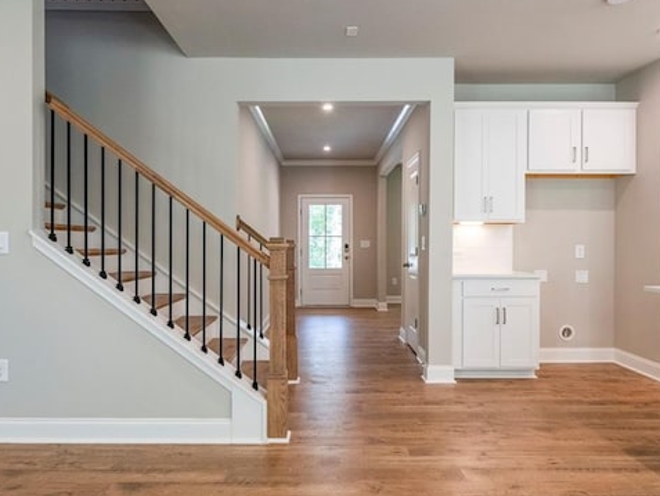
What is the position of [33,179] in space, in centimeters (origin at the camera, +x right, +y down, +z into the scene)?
(-172, -40, 262)

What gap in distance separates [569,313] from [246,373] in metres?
3.16

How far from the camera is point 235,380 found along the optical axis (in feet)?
8.59

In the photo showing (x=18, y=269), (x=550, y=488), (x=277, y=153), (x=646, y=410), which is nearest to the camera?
(x=550, y=488)

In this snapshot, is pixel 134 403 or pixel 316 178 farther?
pixel 316 178

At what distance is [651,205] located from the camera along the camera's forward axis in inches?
152

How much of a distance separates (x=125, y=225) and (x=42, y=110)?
1181 millimetres

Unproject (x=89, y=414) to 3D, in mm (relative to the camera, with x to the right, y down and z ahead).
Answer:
(-1399, 969, 2626)

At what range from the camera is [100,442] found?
8.54 feet

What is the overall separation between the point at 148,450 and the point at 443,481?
160 centimetres

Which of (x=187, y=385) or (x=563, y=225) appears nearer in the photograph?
(x=187, y=385)

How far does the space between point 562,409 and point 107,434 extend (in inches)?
117

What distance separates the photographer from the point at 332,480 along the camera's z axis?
2224 millimetres

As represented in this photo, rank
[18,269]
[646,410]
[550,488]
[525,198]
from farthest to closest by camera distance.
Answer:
1. [525,198]
2. [646,410]
3. [18,269]
4. [550,488]

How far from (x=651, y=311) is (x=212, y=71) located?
14.0 feet

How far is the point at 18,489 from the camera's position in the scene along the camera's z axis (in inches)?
84.4

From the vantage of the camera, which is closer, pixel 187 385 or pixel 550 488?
pixel 550 488

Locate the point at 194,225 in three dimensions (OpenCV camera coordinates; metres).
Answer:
(-1.12, -0.19, 3.69)

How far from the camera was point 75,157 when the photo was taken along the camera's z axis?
3657mm

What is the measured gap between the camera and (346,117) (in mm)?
5447

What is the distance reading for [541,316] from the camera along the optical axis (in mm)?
4364

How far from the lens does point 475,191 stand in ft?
13.0

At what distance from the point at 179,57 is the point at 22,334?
2.35 metres
